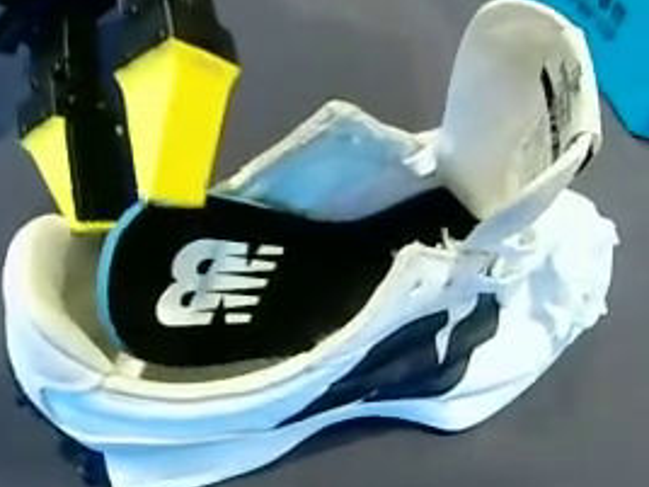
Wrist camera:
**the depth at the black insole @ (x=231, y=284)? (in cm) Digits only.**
16.7

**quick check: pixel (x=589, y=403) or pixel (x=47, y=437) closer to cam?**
pixel (x=47, y=437)

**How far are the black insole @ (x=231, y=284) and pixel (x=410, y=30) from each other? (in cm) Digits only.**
36.2

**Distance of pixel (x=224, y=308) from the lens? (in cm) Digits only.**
16.6

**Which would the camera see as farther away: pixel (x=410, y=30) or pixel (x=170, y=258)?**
pixel (x=410, y=30)

